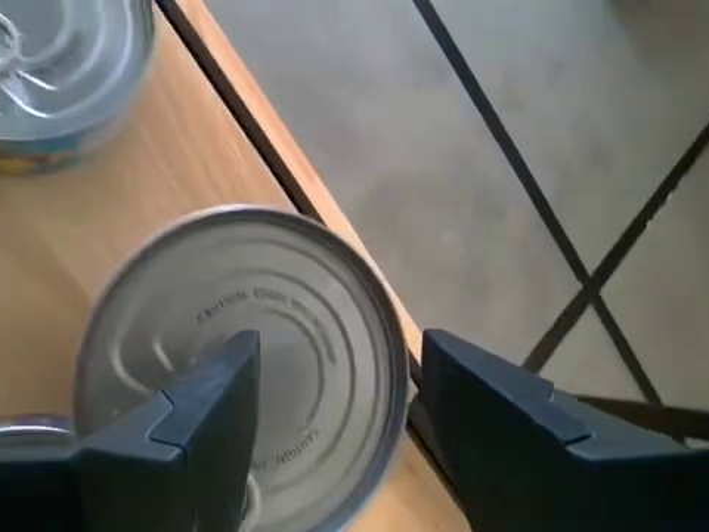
- Check: the silver-lidded tin @ (x=297, y=355) lies to the left of the end effector? (yes/no)
= yes
- vertical gripper-frame offset to the silver-lidded tin @ (x=297, y=355), in metres? Leave out the unit. Positive means up.
= -0.008
- Tell me the distance from the viewpoint to the silver-lidded tin @ (x=297, y=355). Use metres. Leave out the unit.
= 0.122
